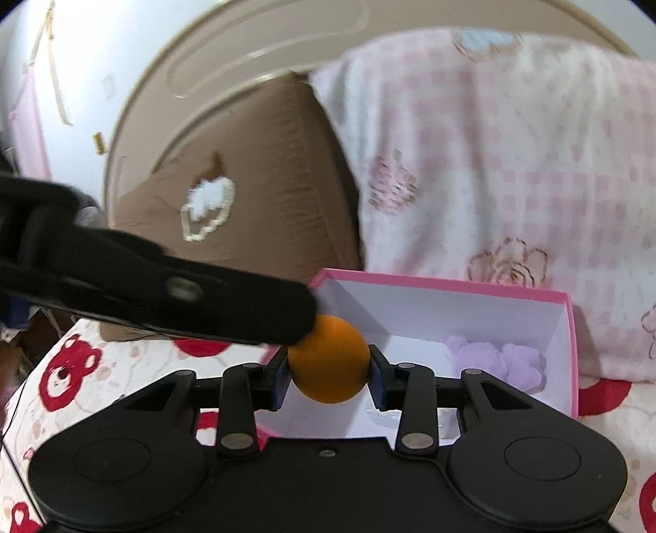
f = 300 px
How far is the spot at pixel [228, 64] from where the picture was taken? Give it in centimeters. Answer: The spot at pixel [228, 64] sits about 39.0 centimeters away.
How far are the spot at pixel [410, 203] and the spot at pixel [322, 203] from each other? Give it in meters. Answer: Looks like 0.116 meters.
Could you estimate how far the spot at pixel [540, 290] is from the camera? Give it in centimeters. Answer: 24.5 centimeters or so.
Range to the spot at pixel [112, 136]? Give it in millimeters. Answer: I'd estimate 590 millimeters.
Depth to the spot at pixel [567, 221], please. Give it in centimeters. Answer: I'd estimate 23.2 centimeters.
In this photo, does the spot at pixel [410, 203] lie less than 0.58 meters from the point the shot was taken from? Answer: yep
